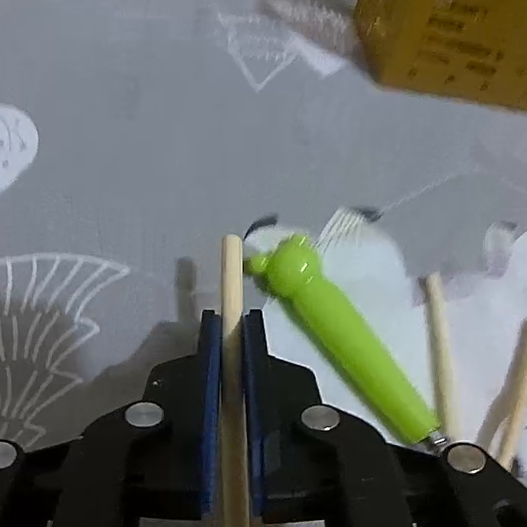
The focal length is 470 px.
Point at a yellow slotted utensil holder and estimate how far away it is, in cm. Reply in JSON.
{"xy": [497, 7], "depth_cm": 18.4}
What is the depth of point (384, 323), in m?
0.15
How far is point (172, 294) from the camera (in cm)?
14.9
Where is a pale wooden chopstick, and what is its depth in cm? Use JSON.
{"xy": [233, 281], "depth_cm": 12.8}
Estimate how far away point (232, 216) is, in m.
0.17
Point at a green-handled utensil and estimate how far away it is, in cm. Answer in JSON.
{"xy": [332, 335], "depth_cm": 14.0}
